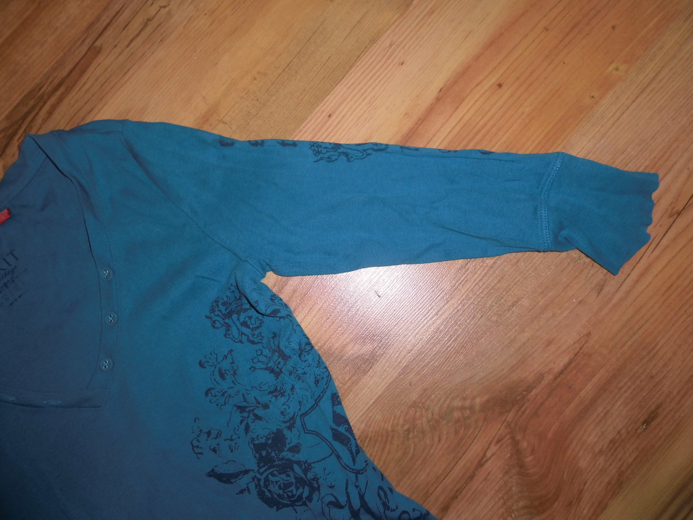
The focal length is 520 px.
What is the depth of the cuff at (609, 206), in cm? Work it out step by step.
Endpoints: (547, 198), (652, 221)
Physical size ~ 10.3 cm
Size in the image = sqrt((652 - 547)**2 + (221 - 198)**2) = 107 px
Depth = focal length * physical size / size in the image = 520 * 10.3 / 107 = 50.1 cm
